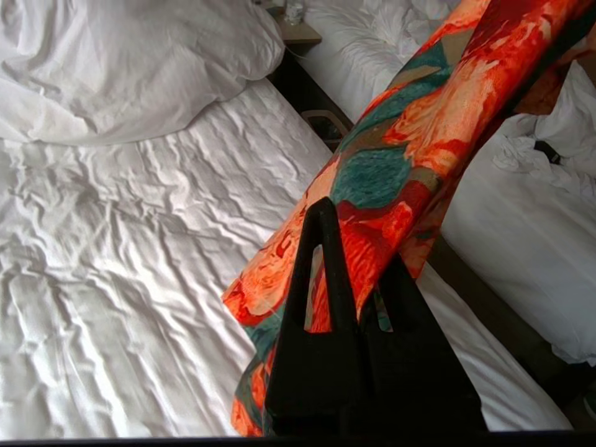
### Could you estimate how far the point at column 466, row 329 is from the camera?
77.4 centimetres.

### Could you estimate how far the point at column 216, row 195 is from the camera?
86.1 centimetres.

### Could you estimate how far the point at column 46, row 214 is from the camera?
72.8 centimetres.

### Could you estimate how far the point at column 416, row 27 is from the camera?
155.2 centimetres.

